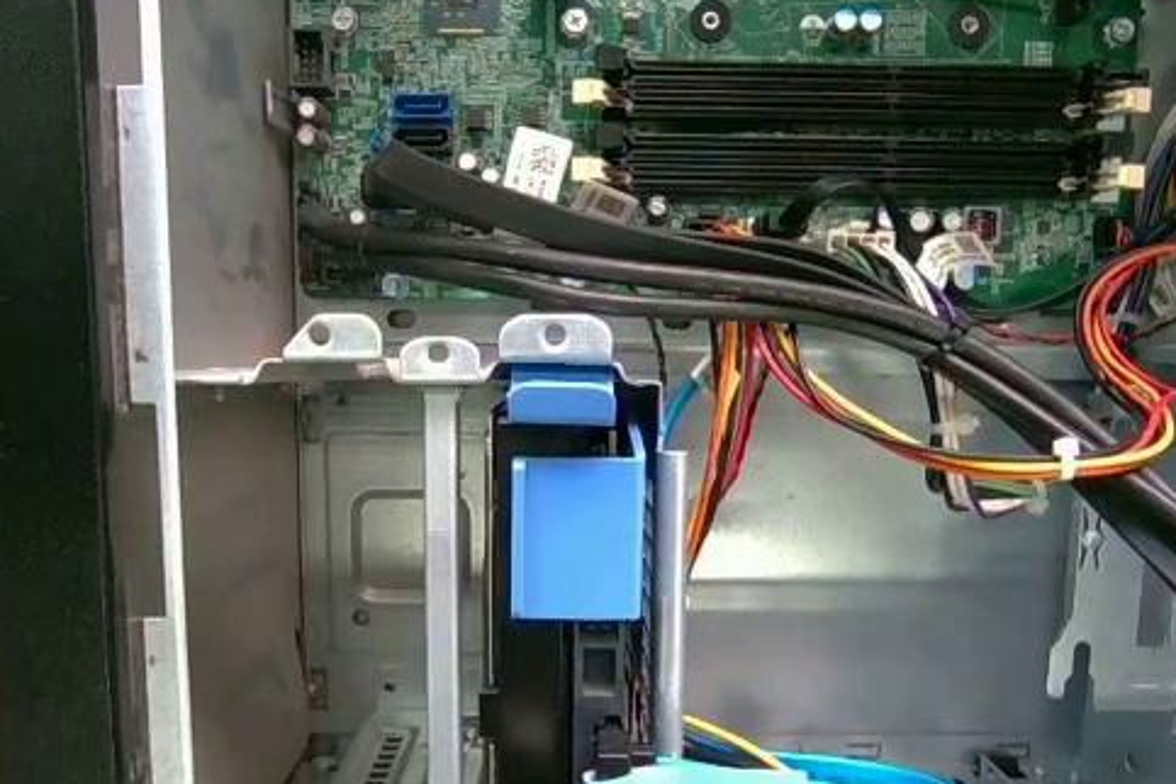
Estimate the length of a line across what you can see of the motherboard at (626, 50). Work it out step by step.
Actual span ≈ 23.9 cm
Edges: (293, 3), (1127, 122)
Apparent span = √((1127 − 293)² + (122 − 3)²) = 842 px
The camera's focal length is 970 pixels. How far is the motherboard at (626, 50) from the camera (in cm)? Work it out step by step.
Distance from the camera = focal length × actual span / apparent span = 970 × 23.9 / 842 = 27.5 cm
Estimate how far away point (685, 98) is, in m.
0.272
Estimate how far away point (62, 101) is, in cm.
12.7
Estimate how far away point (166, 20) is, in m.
0.194
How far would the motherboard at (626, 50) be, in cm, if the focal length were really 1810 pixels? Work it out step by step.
Distance from the camera = focal length × actual span / apparent span = 1810 × 23.9 / 842 = 51.4 cm
